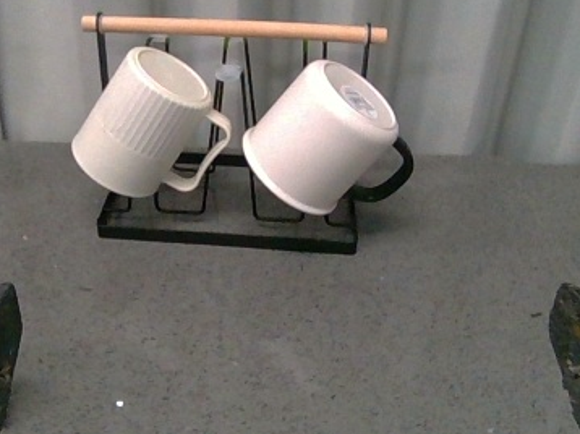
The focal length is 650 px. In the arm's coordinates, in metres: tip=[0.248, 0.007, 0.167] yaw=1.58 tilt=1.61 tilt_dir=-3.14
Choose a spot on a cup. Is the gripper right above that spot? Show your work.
Cup: at (138, 130)
Going straight down, the gripper lands: below the picture
Gap right in the picture ≈ -0.074 m
Gap up in the picture ≈ 0.365 m
Picture right, in the arm's axes = (cos(yaw), sin(yaw)) = (cos(1.58), sin(1.58)) = (-0.009, 1.000)
Picture up, in the arm's axes = (-sin(yaw), cos(yaw)) = (-1.000, -0.009)
Move = gap right * picture right + gap up * picture up = -0.074 * (-0.009, 1.000) + 0.365 * (-1.000, -0.009) = (-0.364, -0.077) m
Target = tip + move = (0.248, 0.007) + (-0.364, -0.077) = (-0.116, -0.070) m
Distance to move = sqrt((-0.364)^2 + (-0.077)^2) = 0.372 m
Lined up (within 0.02 m)? 0.372 >= 0.02, so no
